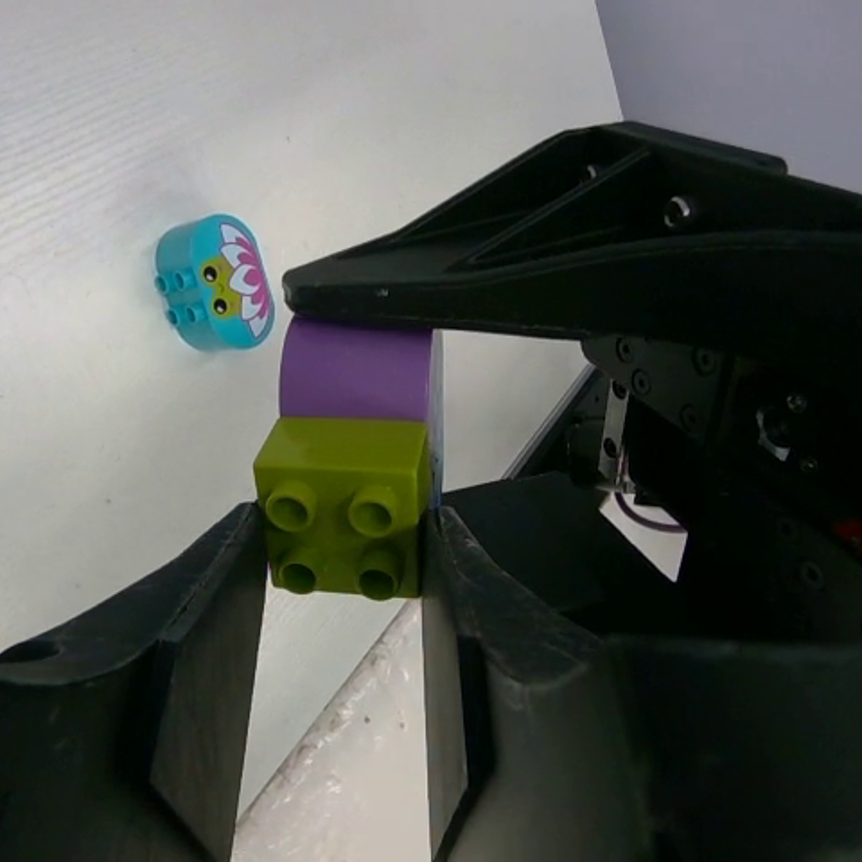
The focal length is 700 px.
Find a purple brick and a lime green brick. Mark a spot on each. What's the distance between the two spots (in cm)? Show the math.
Purple brick: at (343, 372), depth ≈ 14.3 cm
Lime green brick: at (343, 483), depth ≈ 13.0 cm
Offset in the image plane ≈ 2.2 cm
Depth offset = 14.3 - 13.0 = 1.3 cm
Total distance = sqrt(offset in the image plane^2 + depth offset^2) = sqrt(2.2^2 + 1.3^2) = 2.6 cm
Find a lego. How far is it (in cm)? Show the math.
Position in the image: (212, 282)
Opposite edges: (193, 223), (230, 347)
Span in the image = sqrt((230 - 193)^2 + (347 - 223)^2) = 129 px
Physical span ≈ 5.7 cm
Depth = focal length * physical span / span in the image = 700 * 5.7 / 129 = 30.9 cm
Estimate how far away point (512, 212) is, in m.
0.158
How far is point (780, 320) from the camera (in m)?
0.103
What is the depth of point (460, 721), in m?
0.076
